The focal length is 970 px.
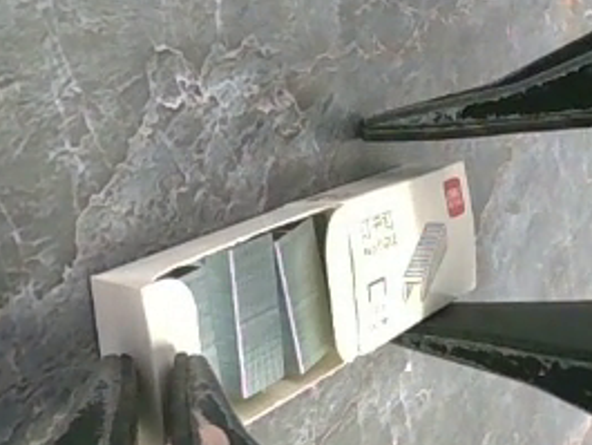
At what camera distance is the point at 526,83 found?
0.612ft

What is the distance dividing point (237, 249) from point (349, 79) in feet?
0.224

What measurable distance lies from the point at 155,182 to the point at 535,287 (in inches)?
7.29

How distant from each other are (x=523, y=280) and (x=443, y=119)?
0.398 feet

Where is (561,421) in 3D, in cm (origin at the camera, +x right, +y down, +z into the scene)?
(8.9, 6.8, 34.2)

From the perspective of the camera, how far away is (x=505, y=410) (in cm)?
29.9

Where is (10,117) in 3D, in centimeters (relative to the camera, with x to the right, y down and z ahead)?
(-4.1, -1.5, 13.6)

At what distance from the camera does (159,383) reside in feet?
0.475

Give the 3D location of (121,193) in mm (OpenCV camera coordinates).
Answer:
(-29, -5, 156)

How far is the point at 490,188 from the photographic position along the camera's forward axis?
0.285m

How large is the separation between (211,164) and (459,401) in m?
0.126

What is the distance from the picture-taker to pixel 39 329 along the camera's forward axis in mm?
141

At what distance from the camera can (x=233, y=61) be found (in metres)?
0.180

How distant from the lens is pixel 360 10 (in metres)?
0.219

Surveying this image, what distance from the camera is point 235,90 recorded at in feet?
0.594

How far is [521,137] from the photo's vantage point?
11.93 inches
